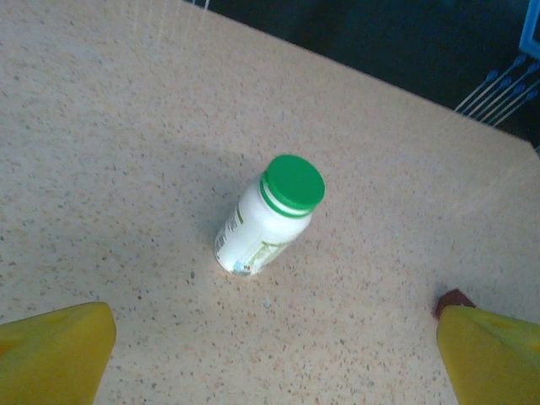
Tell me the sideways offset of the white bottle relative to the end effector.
left 0.2cm

